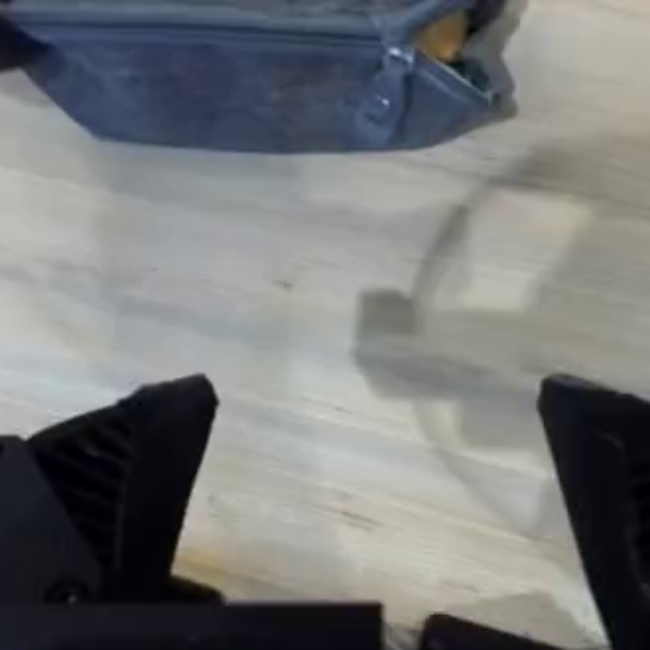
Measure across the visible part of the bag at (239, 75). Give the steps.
Real size: about 21.2 cm
Endpoints: (30, 75), (485, 75)
Apparent size = 485 - 30 = 455 px
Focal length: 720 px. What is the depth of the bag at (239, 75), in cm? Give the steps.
Distance from the camera = focal length * real size / apparent size = 720 * 21.2 / 455 = 33.5 cm
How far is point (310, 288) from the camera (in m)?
0.397
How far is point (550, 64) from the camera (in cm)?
34.9
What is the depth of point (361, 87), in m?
0.303
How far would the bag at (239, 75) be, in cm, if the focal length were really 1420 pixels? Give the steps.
Distance from the camera = focal length * real size / apparent size = 1420 * 21.2 / 455 = 66.2 cm
